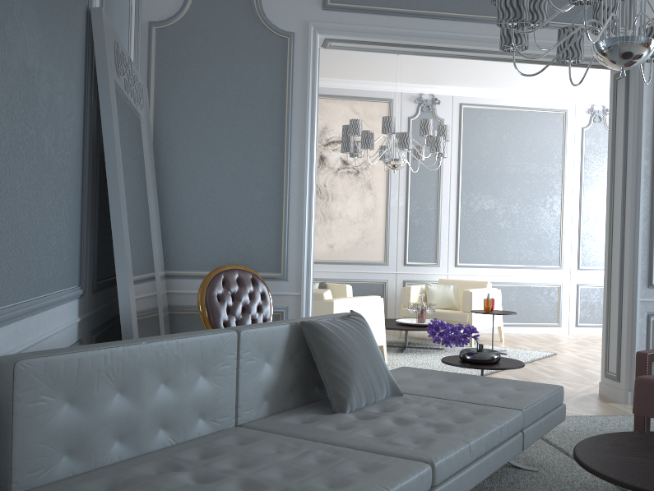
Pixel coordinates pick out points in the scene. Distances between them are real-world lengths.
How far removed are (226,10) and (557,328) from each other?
5703mm

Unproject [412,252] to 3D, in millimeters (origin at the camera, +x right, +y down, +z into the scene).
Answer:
(953, 73, 8085)

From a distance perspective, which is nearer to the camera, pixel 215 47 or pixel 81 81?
pixel 81 81

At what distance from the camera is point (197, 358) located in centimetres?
220

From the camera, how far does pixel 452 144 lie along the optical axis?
814 cm

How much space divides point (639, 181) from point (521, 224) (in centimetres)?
371

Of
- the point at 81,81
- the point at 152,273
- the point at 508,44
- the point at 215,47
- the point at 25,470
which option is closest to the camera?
the point at 25,470

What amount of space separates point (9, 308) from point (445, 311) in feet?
18.6

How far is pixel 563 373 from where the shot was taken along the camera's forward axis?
562 cm

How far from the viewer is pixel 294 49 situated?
4260 mm

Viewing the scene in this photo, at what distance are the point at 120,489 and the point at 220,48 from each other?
119 inches

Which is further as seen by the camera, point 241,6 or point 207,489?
point 241,6

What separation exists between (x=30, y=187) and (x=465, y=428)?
1.50 metres

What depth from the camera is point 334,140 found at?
7.96 m

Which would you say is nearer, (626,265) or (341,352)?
(341,352)

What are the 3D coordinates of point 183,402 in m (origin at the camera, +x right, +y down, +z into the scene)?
(-0.42, 0.46, 2.16)

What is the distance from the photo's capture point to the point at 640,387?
11.3ft

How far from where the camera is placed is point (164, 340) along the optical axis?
2.09 metres

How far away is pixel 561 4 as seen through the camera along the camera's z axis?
176 inches

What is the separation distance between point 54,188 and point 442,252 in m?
6.24

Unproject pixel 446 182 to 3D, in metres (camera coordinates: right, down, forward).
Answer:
(1.34, -0.70, 8.13)

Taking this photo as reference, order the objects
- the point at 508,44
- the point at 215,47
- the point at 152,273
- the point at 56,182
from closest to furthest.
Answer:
1. the point at 56,182
2. the point at 508,44
3. the point at 152,273
4. the point at 215,47

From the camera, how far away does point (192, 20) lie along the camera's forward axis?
4187 millimetres
